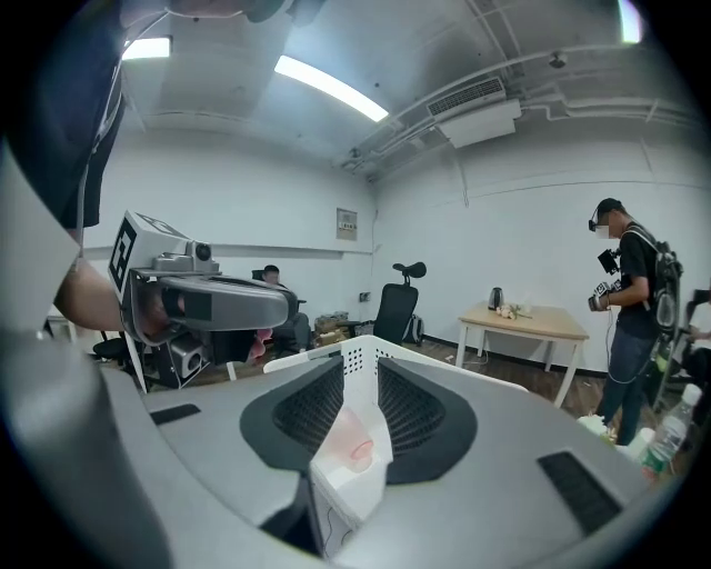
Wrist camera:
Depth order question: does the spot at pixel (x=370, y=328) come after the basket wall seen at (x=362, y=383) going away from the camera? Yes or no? Yes
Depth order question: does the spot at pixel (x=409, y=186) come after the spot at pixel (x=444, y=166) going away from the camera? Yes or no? Yes
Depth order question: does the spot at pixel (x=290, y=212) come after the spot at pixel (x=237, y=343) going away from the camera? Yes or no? Yes
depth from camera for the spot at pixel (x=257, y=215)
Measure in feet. 6.7 ft
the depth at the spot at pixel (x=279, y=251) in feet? 7.7 ft
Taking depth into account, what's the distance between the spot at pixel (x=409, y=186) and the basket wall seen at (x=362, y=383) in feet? 10.3 ft
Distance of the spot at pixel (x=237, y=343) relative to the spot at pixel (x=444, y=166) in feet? 10.1 ft
